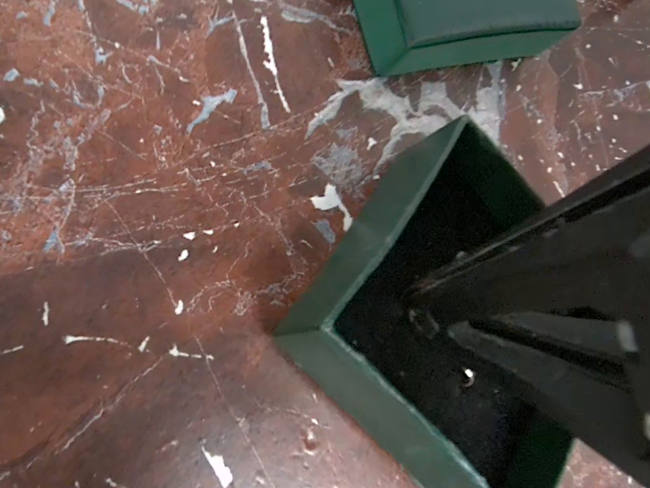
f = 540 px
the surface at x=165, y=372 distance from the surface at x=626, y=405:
4 in
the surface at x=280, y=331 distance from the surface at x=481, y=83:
5 in
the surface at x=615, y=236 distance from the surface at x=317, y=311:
3 in
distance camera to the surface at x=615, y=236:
4 in
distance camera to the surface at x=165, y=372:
6 in
